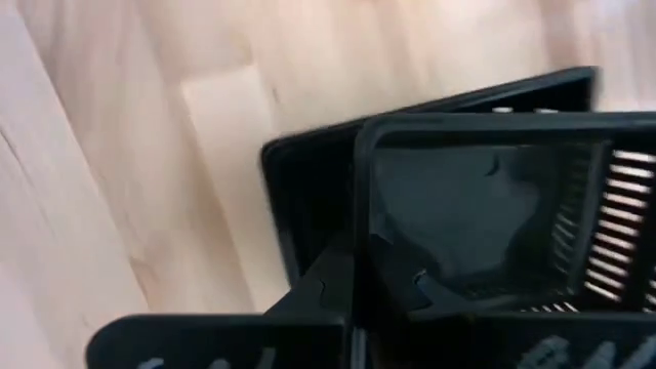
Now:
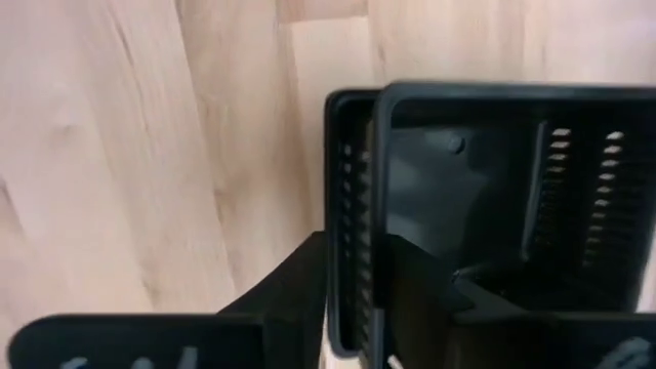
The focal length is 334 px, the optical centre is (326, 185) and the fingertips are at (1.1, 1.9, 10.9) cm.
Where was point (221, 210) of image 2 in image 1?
[142, 280]
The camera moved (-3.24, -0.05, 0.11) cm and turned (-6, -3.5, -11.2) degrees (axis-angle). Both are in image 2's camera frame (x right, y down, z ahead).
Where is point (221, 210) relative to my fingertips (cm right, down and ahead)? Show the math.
Match in image 1: (142, 280)
Lens distortion: small
With the camera's turn undone = (142, 280) rotated by (6, 3.5, 11.2) degrees = (160, 208)
Disparity in x = 160 - 221 = -61 px
Pixels from centre = 160 - 326 = -166 px
Depth = (focal length * move right - pixels from centre * move ahead) / disparity = (334 * (-3.24) - (-166) * 0.11) / (-61) = (-1082.16 - (-18.26)) / (-61) = -1063.9 / (-61) = 17.4 cm
Right of the camera = (x - centre x) * depth / focal length = (221 - 326) * 17.4 / 334 = -5.5 cm
Down from the camera = (y - centre y) * depth / focal length = (210 - 185) * 17.4 / 334 = 1.3 cm
Offset = (right, down, depth) - fingertips = (-5.5, 1.3, 17.4) - (1.1, 1.9, 10.9) = (-6.6, -0.6, 6.5) cm
Would closing now pinch that exact spot? no
